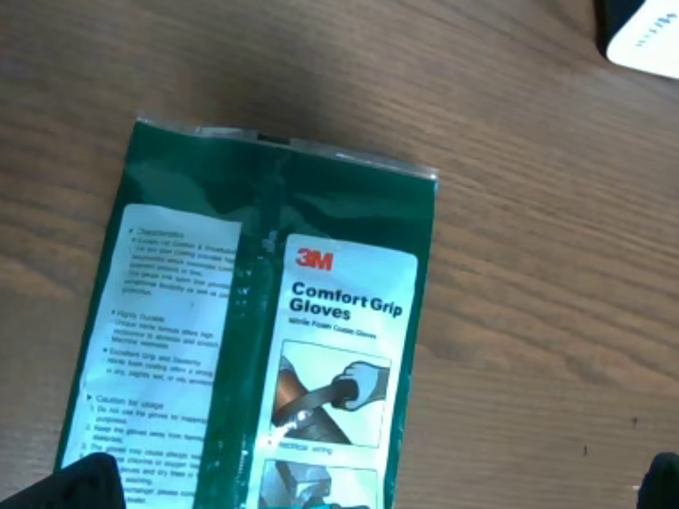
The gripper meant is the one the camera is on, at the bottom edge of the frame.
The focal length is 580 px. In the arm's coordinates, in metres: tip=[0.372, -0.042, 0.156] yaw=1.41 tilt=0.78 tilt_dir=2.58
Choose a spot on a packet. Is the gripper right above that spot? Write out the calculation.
Packet: pixel (243, 378)
Going straight down, the gripper lands at: (238, 450)
Offset right in the image ≈ 0.000 m
Offset up in the image ≈ 0.027 m
Image right, in the arm's axes = (cos(yaw), sin(yaw)) = (cos(1.41), sin(1.41)) = (0.160, 0.987)
Image up, in the arm's axes = (-sin(yaw), cos(yaw)) = (-0.987, 0.160)
Move = offset right × image right + offset up × image up = 0.000 × (0.160, 0.987) + 0.027 × (-0.987, 0.160) = (-0.027, 0.004) m
Goal = tip + move = (0.372, -0.042) + (-0.027, 0.004) = (0.345, -0.038) m
Distance to move = √((-0.027)² + 0.004²) = 0.027 m
Lined up (within 0.02 m)? 0.027 ≥ 0.02, so no
